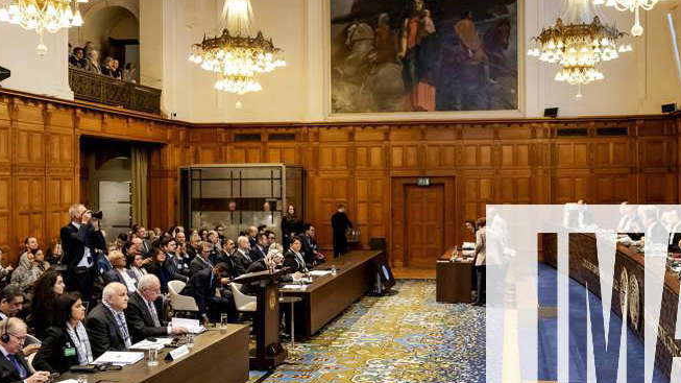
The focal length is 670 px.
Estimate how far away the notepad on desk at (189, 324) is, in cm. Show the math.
Opposite edges: (169, 325), (204, 326)
Actual size ≈ 34.2 cm
Size in pixels = √((204 - 169)² + (326 - 325)²) = 35 px
Distance from the camera = focal length × actual size / size in pixels = 670 × 34.2 / 35 = 654.7 cm
